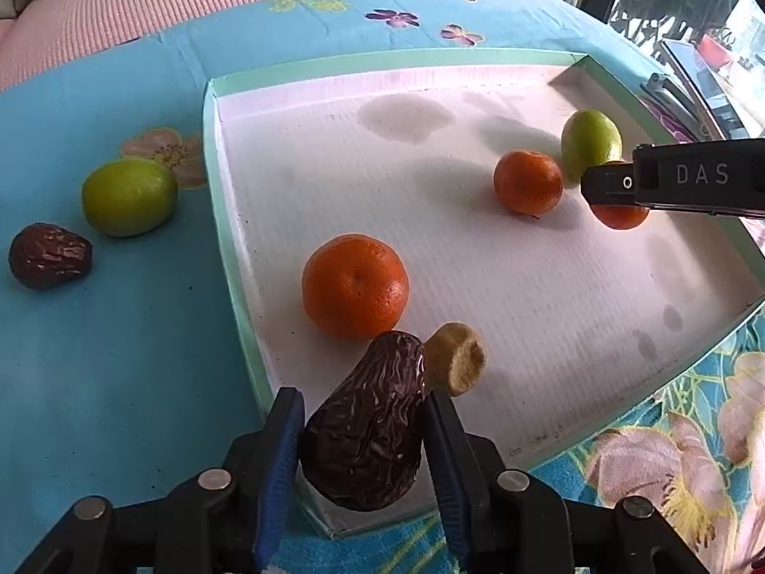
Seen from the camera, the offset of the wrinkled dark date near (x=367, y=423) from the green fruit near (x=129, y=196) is 11 cm to the right, 8 cm down and 7 cm back.
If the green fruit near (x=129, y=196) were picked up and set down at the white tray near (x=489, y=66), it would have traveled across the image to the right.
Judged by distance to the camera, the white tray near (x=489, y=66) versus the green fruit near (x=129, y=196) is farther.
